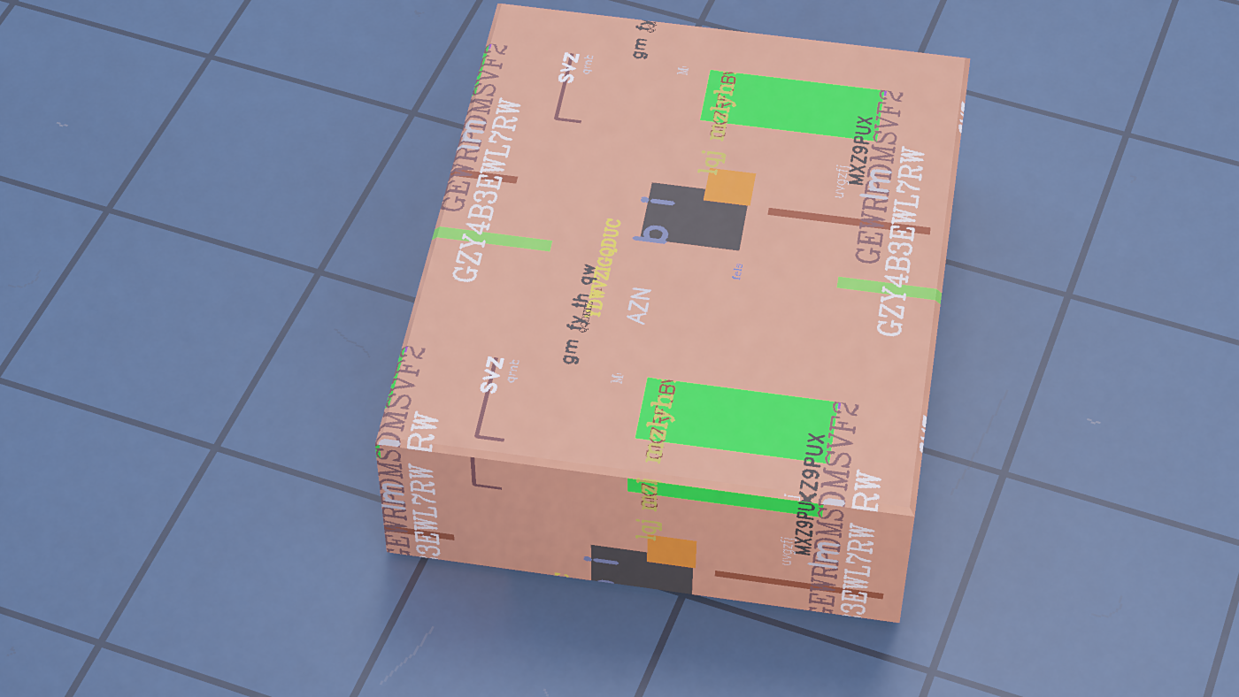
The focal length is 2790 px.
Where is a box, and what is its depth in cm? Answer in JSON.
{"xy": [680, 314], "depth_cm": 39.3}
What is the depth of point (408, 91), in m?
0.46
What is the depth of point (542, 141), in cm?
41.5
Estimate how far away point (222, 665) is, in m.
0.39
